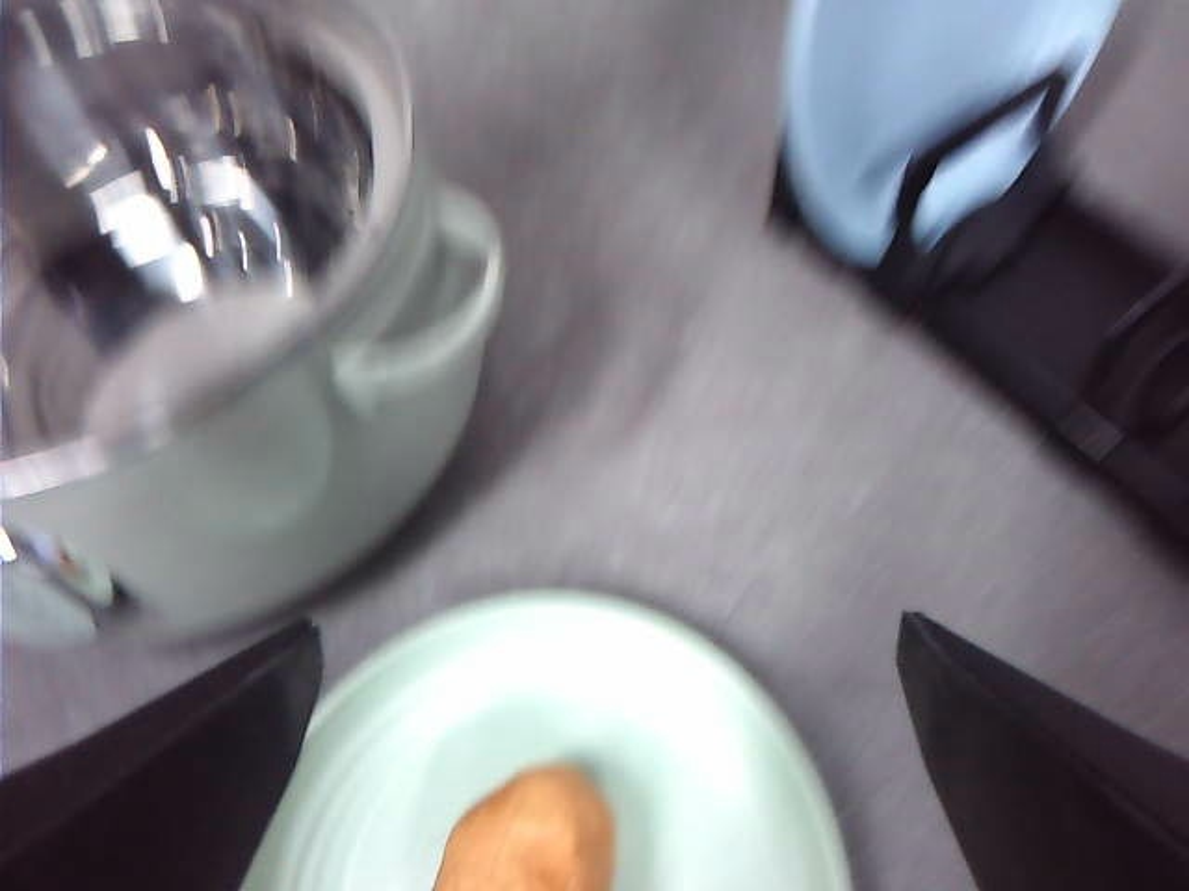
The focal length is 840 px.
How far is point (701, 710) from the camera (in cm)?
30.8
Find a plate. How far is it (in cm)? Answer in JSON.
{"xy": [558, 687], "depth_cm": 32.0}
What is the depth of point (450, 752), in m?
0.312
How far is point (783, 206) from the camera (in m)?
0.423
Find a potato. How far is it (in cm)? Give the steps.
Position in the image: (535, 832)
Edge pixels: (454, 827), (614, 827)
Apparent span = 614 - 454 = 160 px
Physical span ≈ 5.0 cm
Distance = focal length · physical span / apparent span = 840 · 5.0 / 160 = 26.2 cm
